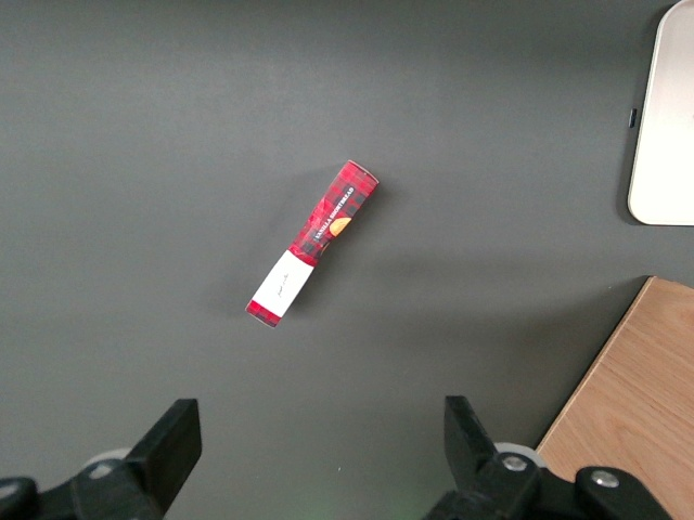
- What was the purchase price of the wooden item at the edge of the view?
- The photo cannot show that.
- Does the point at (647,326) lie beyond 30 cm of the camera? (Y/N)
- Y
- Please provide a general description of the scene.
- A slim red plaid packet with a white section lies on a plain grey surface. A pale object with rounded corners is partly visible at the upper right, and a wooden item with a light brown grain is at the lower right. Two black gripper fingers extend into view from the bottom edge.
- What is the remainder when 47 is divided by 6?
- The remainder is 5.
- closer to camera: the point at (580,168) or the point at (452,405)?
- Weighing the point at (580,168) against the point at (452,405) for camera distance, the nearer is the point at (452,405).
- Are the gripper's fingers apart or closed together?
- The gripper's fingers are apart.
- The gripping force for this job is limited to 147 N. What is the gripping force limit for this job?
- 147 N
